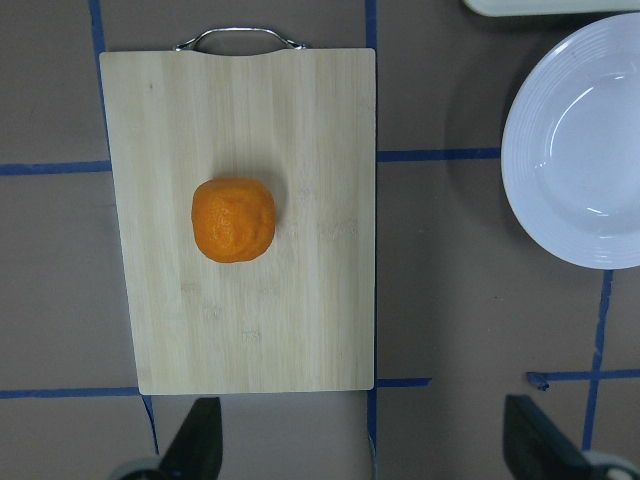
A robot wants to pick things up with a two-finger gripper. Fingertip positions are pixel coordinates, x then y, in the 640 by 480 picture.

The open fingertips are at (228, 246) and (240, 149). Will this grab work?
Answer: No

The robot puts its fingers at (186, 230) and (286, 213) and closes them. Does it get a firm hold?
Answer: Yes

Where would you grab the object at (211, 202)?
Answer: [[183, 221], [286, 218]]

